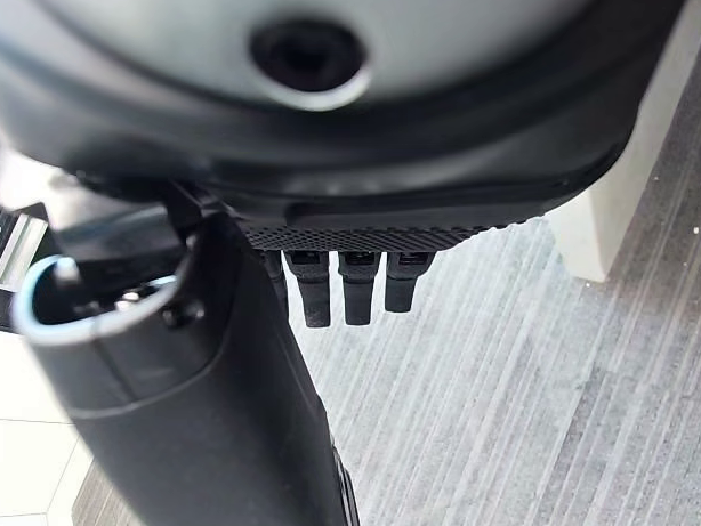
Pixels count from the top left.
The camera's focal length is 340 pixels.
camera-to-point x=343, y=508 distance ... 8.9 centimetres
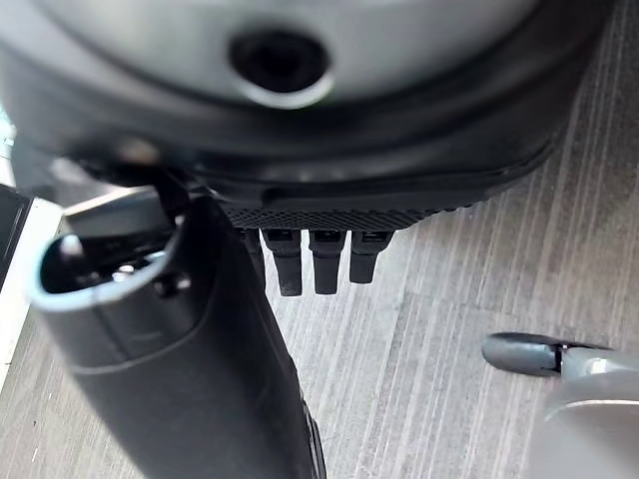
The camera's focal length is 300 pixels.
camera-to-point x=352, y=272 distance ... 16.6 centimetres
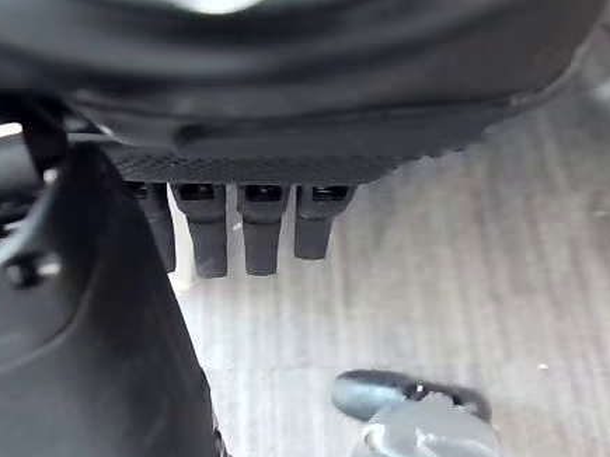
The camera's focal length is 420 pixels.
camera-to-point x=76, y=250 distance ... 5.3 centimetres
